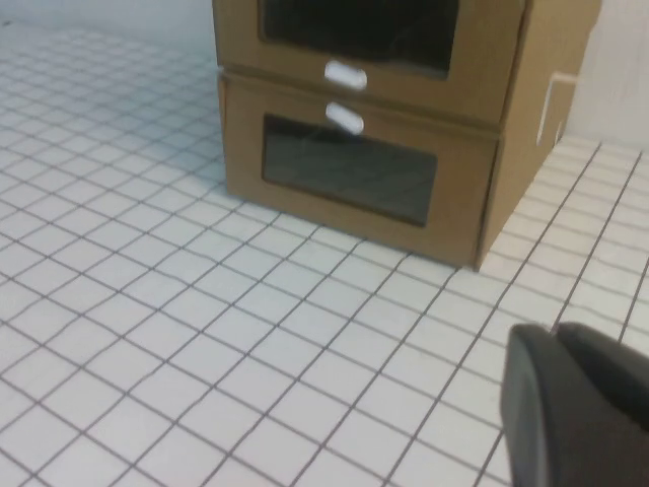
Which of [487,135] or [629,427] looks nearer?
[629,427]

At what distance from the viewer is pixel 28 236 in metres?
0.622

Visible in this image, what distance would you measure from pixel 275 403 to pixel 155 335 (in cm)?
12.5

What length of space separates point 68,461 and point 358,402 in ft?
0.650

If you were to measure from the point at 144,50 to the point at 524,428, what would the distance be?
1.151m

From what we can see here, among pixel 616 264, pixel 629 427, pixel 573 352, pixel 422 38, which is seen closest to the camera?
pixel 629 427

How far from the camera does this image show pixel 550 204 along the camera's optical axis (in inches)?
26.04

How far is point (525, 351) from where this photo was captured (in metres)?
0.098

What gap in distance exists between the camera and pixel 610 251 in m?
0.592

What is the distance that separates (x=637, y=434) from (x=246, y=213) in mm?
598

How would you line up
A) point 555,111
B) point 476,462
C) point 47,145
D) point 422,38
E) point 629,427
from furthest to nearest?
point 47,145 > point 555,111 > point 422,38 > point 476,462 > point 629,427

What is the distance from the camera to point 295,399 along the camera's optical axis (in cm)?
44.5

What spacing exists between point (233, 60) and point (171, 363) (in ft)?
0.937

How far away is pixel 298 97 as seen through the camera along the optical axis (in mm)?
562

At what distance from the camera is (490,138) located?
486mm

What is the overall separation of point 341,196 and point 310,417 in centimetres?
23.8

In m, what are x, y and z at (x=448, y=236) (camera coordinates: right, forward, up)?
(0.119, 0.553, 0.012)

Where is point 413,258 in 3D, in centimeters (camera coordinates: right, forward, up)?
(9.2, 58.3, -0.8)

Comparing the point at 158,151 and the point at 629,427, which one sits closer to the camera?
the point at 629,427

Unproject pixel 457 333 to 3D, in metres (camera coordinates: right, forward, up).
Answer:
(0.115, 0.499, -0.068)

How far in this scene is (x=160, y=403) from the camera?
0.444 meters

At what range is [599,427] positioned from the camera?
0.068m
